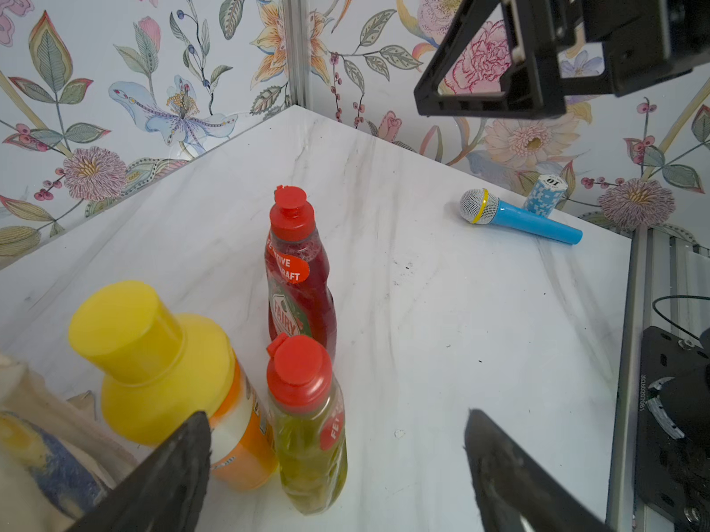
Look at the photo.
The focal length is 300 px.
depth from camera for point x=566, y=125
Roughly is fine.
Close to 20 inches.

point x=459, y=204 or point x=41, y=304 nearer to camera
That's point x=41, y=304.

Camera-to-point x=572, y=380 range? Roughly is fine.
That's 14 inches.

